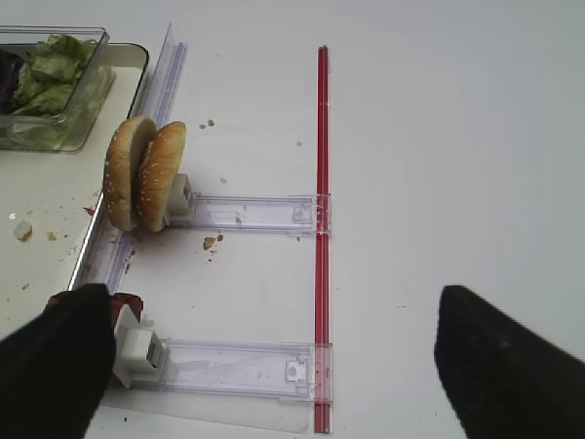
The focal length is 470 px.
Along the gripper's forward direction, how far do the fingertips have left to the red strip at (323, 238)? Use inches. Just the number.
9.7

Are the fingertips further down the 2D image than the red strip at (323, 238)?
yes

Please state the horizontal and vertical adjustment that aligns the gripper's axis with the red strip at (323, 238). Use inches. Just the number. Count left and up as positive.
(-1.6, -4.1)

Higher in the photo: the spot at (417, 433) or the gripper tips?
the gripper tips

